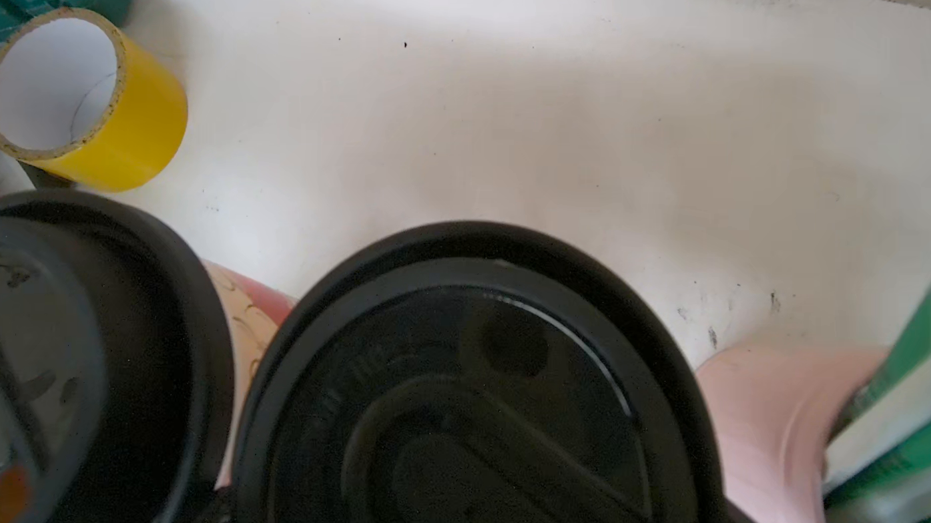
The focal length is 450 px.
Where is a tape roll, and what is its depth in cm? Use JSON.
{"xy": [83, 105], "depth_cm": 29.6}
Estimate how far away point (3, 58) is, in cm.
26.0
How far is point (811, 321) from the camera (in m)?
0.243
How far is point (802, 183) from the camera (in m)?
0.259
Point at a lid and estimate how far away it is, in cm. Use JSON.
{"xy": [21, 352], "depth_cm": 8.2}
